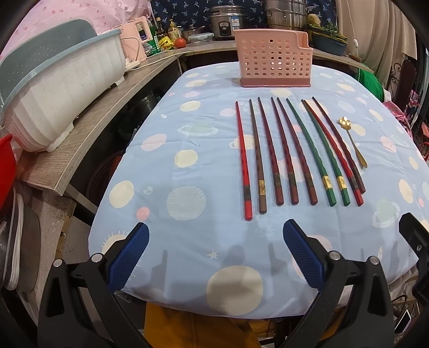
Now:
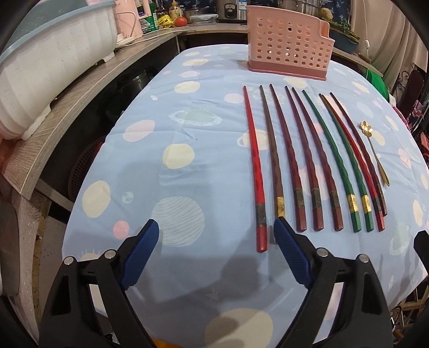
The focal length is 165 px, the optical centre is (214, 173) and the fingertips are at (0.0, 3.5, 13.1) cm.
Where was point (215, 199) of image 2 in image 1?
[213, 185]
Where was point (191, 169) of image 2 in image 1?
[195, 167]
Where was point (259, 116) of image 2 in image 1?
[248, 125]
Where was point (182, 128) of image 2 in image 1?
[188, 139]
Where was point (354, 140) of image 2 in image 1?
[331, 134]
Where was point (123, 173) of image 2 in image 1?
[143, 173]
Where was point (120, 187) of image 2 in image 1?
[142, 183]
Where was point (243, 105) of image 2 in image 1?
[235, 117]
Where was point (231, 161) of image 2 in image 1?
[225, 159]
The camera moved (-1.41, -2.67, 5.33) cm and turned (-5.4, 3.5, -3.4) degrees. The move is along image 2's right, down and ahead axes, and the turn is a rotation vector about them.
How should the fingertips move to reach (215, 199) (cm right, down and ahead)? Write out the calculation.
Match in image 1: (213, 185)
Lens distortion: small
Without the rotation = (213, 185) rotated by (5.4, -3.5, 3.4) degrees = (203, 169)
Parallax in y = 169 − 199 = -30 px
Pixels from centre = 169 − 173 = -4 px
Depth = (focal length × move down − pixels from centre × move ahead) ÷ parallax = (165 × (-2.67) − (-4) × 5.33) ÷ (-30) = (-440.55 − (-21.32)) ÷ (-30) = -419.23 ÷ (-30) = 14.0 cm
Right of the camera = (x − centre x) × depth ÷ focal length = (215 − 214) × 14.0 ÷ 165 = 0.1 cm
Down from the camera = (y − centre y) × depth ÷ focal length = (199 − 173) × 14.0 ÷ 165 = 2.2 cm
From the fingertips = (right, down, depth) − fingertips = (0.1, 2.2, 14.0) − (0.0, 3.5, 13.1) = (0.1, -1.3, 0.9) cm
Is that point where the fingertips would close? maybe
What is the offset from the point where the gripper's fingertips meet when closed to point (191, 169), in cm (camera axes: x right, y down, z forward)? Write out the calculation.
Match in image 1: (195, 167)
Lens distortion: small
Without the rotation = (195, 167) rotated by (5.4, -3.5, 3.4) degrees = (185, 150)
Parallax in y = 150 − 169 = -19 px
Pixels from centre = 150 − 173 = -23 px
Depth = (focal length × move down − pixels from centre × move ahead) ÷ parallax = (165 × (-2.67) − (-23) × 5.33) ÷ (-19) = (-440.55 − (-122.59)) ÷ (-19) = -317.96 ÷ (-19) = 16.7 cm
Right of the camera = (x − centre x) × depth ÷ focal length = (191 − 214) × 16.7 ÷ 165 = -2.3 cm
Down from the camera = (y − centre y) × depth ÷ focal length = (169 − 173) × 16.7 ÷ 165 = -0.4 cm
From the fingertips = (right, down, depth) − fingertips = (-2.3, -0.4, 16.7) − (0.0, 3.5, 13.1) = (-2.3, -3.9, 3.6) cm
Is that point where the fingertips would close? no
